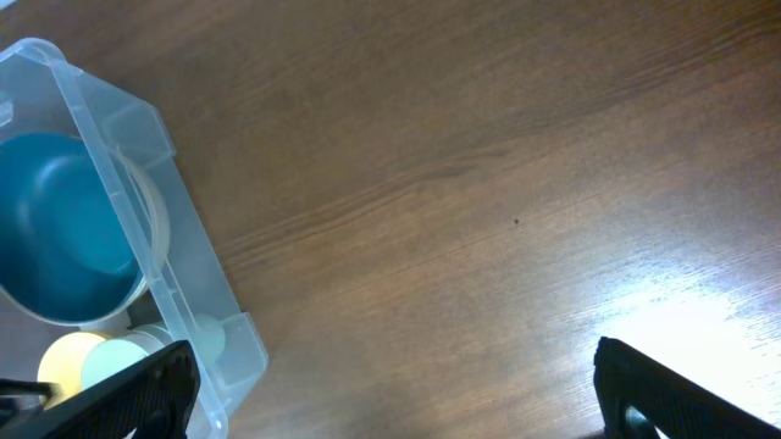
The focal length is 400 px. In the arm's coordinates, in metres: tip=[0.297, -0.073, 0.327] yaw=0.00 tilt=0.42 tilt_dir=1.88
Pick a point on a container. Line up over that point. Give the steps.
Container: at (126, 123)
Going straight down, the gripper lands at: (430, 242)
Offset right in the image ≈ -0.310 m
Offset up in the image ≈ 0.122 m
Image right, in the arm's axes = (cos(yaw), sin(yaw)) = (cos(0.00), sin(0.00)) = (1.000, 0.000)
Image up, in the arm's axes = (-sin(yaw), cos(yaw)) = (0.000, 1.000)
Move = offset right × image right + offset up × image up = -0.310 × (1.000, 0.000) + 0.122 × (0.000, 1.000) = (-0.310, 0.122) m
Target = tip + move = (0.297, -0.073) + (-0.310, 0.122) = (-0.013, 0.049) m
Length of the move = √((-0.310)² + 0.122²) = 0.333 m
Lined up to begin with (within 0.02 m)? 0.333 ≥ 0.02, so no
